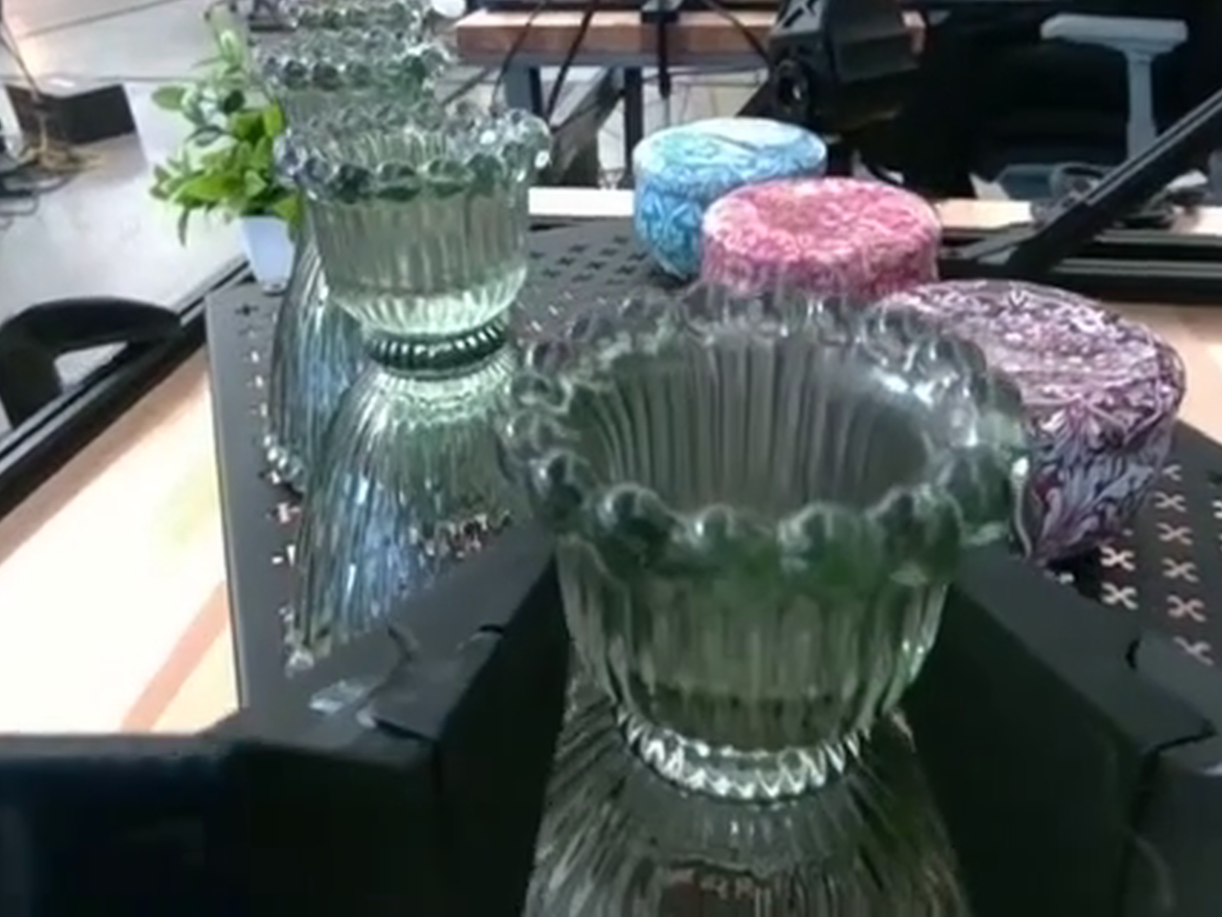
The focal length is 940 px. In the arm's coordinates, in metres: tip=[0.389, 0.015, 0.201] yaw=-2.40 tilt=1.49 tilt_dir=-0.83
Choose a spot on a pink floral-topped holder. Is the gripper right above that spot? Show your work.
Pink floral-topped holder: at (1096, 372)
Spot straight below the gripper: (734, 571)
Offset right in the picture ≈ 0.077 m
Offset up in the picture ≈ 0.076 m
Picture right, in the arm's axes = (cos(yaw), sin(yaw)) = (cos(-2.40), sin(-2.40)) = (-0.737, -0.675)
Picture up, in the arm's axes = (-sin(yaw), cos(yaw)) = (0.675, -0.737)
Move = offset right * picture right + offset up * picture up = 0.077 * (-0.737, -0.675) + 0.076 * (0.675, -0.737) = (-0.005, -0.108) m
Target = tip + move = (0.389, 0.015) + (-0.005, -0.108) = (0.384, -0.093) m
Length of the move = sqrt((-0.005)^2 + (-0.108)^2) = 0.108 m
Lined up (within 0.02 m)? 0.108 >= 0.02, so no
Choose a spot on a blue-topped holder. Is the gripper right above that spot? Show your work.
Blue-topped holder: at (708, 156)
Spot straight below the gripper: (734, 571)
Offset right in the picture ≈ 0.009 m, after correcting for the viewing angle (in raw pixels, the point is left of the landing spot)
Offset up in the picture ≈ 0.206 m
Picture right, in the arm's axes = (cos(yaw), sin(yaw)) = (cos(-2.40), sin(-2.40)) = (-0.737, -0.675)
Picture up, in the arm's axes = (-sin(yaw), cos(yaw)) = (0.675, -0.737)
Move = offset right * picture right + offset up * picture up = 0.009 * (-0.737, -0.675) + 0.206 * (0.675, -0.737) = (0.132, -0.158) m
Target = tip + move = (0.389, 0.015) + (0.132, -0.158) = (0.521, -0.143) m
Length of the move = sqrt(0.132^2 + (-0.158)^2) = 0.206 m
Lined up (within 0.02 m)? 0.206 >= 0.02, so no
